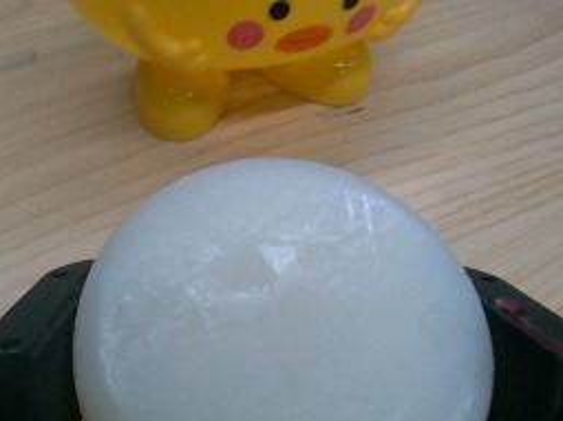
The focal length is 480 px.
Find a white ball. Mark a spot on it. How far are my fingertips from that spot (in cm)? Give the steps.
Where the fingertips would meet: at (259, 296), depth ≈ 11.4 cm
White ball: at (285, 344), depth ≈ 6.8 cm
Forward = object depth - fingertip depth = 6.8 - 11.4 = -4.6 cm
Right of the fingertips ≈ 0.0 cm
Down from the fingertips ≈ 0.4 cm
Total distance = √(forward² + right² + down²) = √((-4.6)² + 0.0² + 0.4²) = 4.6 cm
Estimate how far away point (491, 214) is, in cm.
15.2
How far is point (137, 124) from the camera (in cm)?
16.5
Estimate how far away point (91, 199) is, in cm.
14.7
